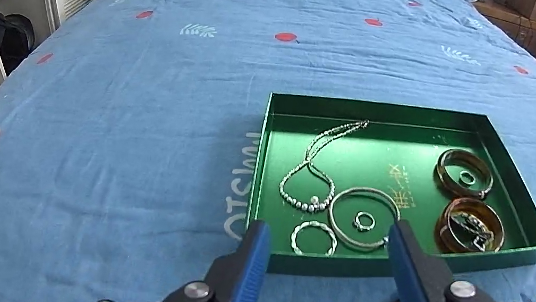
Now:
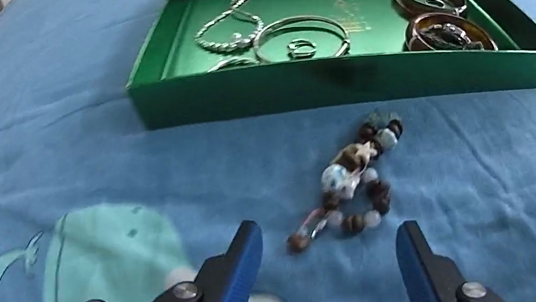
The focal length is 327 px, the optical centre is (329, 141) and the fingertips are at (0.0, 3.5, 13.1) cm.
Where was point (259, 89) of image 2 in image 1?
[333, 265]
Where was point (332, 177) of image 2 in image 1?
out of view
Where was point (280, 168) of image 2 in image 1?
out of view
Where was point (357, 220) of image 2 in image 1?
out of view
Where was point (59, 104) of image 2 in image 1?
[154, 214]
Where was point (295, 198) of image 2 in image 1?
out of view
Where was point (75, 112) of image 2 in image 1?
[174, 233]
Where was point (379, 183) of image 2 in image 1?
out of view
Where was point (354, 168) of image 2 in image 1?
out of view
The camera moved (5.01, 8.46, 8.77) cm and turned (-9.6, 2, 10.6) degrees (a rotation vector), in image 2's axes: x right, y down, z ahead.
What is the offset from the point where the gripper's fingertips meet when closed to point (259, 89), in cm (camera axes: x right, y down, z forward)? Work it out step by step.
Match in image 1: (333, 265)
Lens distortion: too large to triangulate
Depth by eye: about 17.5 cm
Right of the camera: about -3.9 cm
Down from the camera: about -2.9 cm
From the fingertips = (right, down, depth) - fingertips = (-3.9, -2.9, 17.5) - (0.0, 3.5, 13.1) = (-3.9, -6.4, 4.4) cm
Between the fingers? no
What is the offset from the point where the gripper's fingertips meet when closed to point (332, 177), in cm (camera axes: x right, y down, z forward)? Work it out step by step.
Match in image 1: out of view, so can't triangulate
Depth by eye: about 15.2 cm
Right of the camera = (x - centre x) * depth / focal length = (332 - 329) * 15.2 / 327 = 0.1 cm
Down from the camera = (y - centre y) * depth / focal length = (177 - 141) * 15.2 / 327 = 1.7 cm
From the fingertips = (right, down, depth) - fingertips = (0.1, 1.7, 15.2) - (0.0, 3.5, 13.1) = (0.1, -1.8, 2.1) cm
Between the fingers? no
